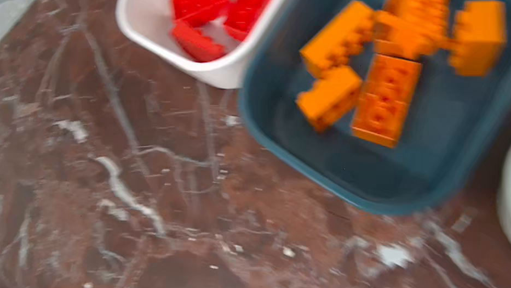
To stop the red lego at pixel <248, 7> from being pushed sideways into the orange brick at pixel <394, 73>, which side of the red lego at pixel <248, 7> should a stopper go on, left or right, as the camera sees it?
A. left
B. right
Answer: B
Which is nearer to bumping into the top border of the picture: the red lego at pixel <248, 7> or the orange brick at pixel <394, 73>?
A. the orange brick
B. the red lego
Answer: B
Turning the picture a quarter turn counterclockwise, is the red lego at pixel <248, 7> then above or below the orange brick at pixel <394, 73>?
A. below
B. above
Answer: A
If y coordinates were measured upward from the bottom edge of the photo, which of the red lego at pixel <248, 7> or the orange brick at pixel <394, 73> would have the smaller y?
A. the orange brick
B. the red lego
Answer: A
